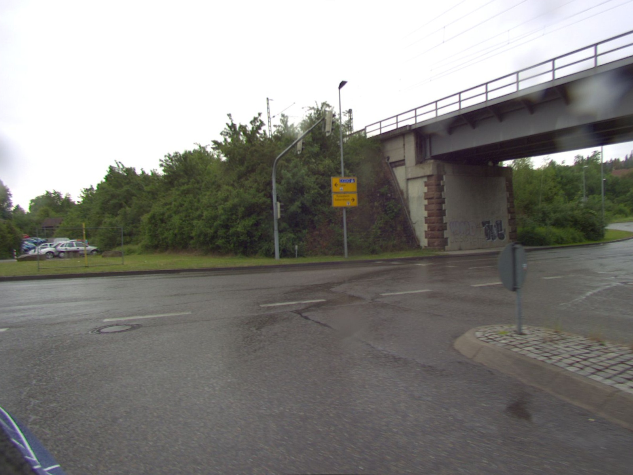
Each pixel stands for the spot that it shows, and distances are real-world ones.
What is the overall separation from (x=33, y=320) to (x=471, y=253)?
971 inches

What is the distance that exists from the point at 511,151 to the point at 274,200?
17.5 meters

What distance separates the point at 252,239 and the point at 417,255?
35.7 ft

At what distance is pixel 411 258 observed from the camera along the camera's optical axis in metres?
24.2

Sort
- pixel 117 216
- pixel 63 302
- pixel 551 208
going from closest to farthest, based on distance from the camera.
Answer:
pixel 63 302
pixel 551 208
pixel 117 216

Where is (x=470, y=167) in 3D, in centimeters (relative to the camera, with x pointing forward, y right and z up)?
(2879, 1139, 506)

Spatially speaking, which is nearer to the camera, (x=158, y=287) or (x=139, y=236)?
(x=158, y=287)

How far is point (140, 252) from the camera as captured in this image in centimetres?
3123

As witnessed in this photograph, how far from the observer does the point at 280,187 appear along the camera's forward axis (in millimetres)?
24278

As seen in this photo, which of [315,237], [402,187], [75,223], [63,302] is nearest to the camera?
[63,302]

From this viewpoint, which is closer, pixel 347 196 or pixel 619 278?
pixel 619 278

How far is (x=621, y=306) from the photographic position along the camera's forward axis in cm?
711

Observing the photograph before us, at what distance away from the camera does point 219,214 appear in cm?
2348

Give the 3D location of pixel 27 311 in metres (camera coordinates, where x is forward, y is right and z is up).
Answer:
(8.99, -6.37, -1.59)

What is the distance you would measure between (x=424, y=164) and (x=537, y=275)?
54.2ft

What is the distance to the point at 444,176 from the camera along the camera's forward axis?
89.9ft

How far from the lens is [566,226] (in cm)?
3353

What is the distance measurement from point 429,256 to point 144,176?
35.6 meters

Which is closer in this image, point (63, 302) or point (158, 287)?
point (63, 302)

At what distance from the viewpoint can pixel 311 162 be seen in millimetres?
26916

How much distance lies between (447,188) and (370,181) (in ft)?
18.1

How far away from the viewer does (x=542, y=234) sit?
30.6 meters

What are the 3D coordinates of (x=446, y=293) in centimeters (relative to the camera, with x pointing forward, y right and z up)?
(951, 318, -134)
